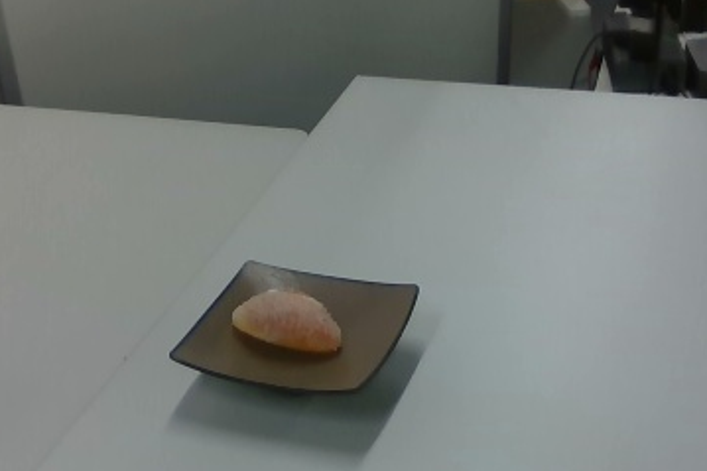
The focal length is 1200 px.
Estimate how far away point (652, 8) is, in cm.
89.9
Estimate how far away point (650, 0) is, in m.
0.895
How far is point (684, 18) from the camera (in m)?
1.002
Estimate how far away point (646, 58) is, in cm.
93.6
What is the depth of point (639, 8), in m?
0.901
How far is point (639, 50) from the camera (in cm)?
93.6
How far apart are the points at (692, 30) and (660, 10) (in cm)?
10.5
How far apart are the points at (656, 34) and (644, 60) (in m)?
0.022
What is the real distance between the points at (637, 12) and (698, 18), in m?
0.117
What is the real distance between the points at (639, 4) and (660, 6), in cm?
2.3
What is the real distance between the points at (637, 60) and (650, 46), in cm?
1.6
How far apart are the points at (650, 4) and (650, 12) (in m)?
0.007
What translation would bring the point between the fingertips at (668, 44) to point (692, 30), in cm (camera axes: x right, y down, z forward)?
2.8, -1.9, 2.6
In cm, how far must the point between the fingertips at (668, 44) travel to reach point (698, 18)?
4.5
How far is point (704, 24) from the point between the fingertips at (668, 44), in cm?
4.5
